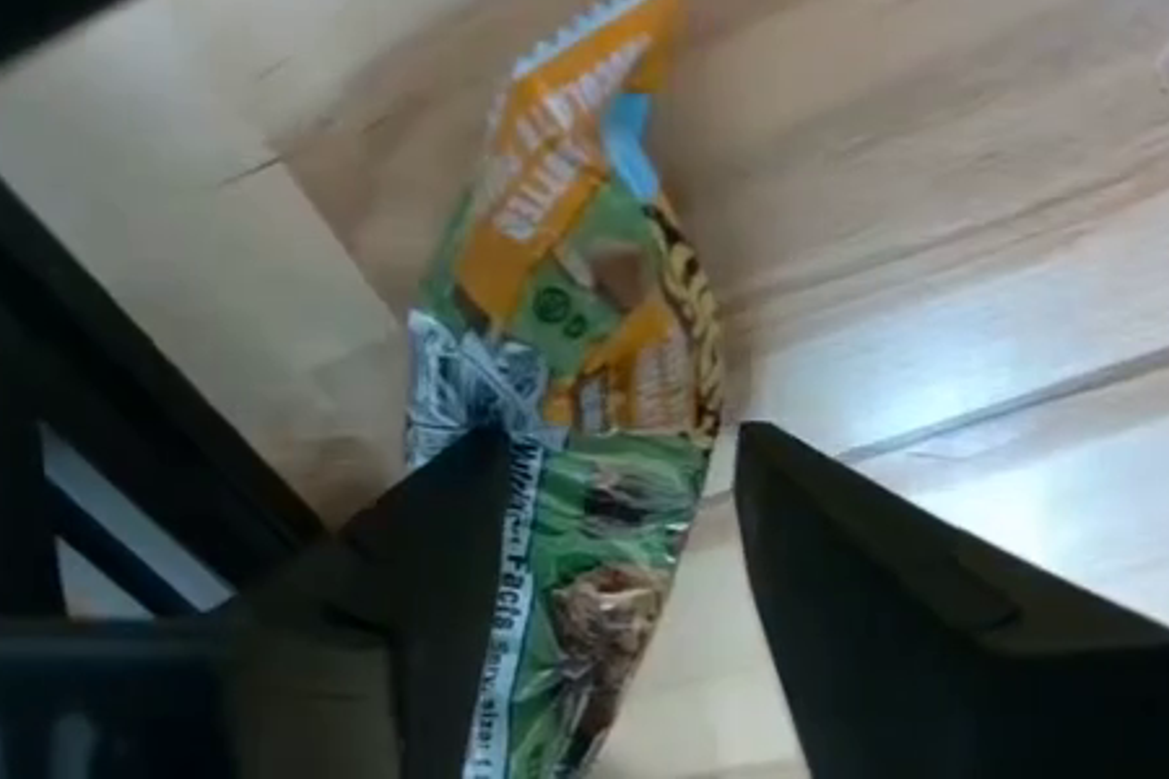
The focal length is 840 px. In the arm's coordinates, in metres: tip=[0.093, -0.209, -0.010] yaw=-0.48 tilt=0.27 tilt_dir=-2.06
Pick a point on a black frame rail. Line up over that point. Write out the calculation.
Black frame rail: pixel (27, 364)
Spot straight below the gripper: (626, 466)
Offset right in the image ≈ -0.069 m
Offset up in the image ≈ 0.020 m
Image right, in the arm's axes = (cos(yaw), sin(yaw)) = (cos(-0.48), sin(-0.48)) = (0.887, -0.462)
Image up, in the arm's axes = (-sin(yaw), cos(yaw)) = (0.462, 0.887)
Move = offset right × image right + offset up × image up = -0.069 × (0.887, -0.462) + 0.020 × (0.462, 0.887) = (-0.052, 0.050) m
Target = tip + move = (0.093, -0.209) + (-0.052, 0.050) = (0.041, -0.159) m
Length of the move = √((-0.052)² + 0.050²) = 0.072 m
Lined up already (within 0.02 m)? 0.072 ≥ 0.02, so no
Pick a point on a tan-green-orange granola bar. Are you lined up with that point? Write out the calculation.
Tan-green-orange granola bar: pixel (583, 338)
Spot straight below the gripper: (626, 466)
Offset right in the image ≈ -0.007 m
Offset up in the image ≈ 0.028 m
Image right, in the arm's axes = (cos(yaw), sin(yaw)) = (cos(-0.48), sin(-0.48)) = (0.887, -0.462)
Image up, in the arm's axes = (-sin(yaw), cos(yaw)) = (0.462, 0.887)
Move = offset right × image right + offset up × image up = -0.007 × (0.887, -0.462) + 0.028 × (0.462, 0.887) = (0.007, 0.028) m
Target = tip + move = (0.093, -0.209) + (0.007, 0.028) = (0.100, -0.181) m
Length of the move = √(0.007² + 0.028²) = 0.029 m
Lined up (within 0.02 m)? 0.029 ≥ 0.02, so no
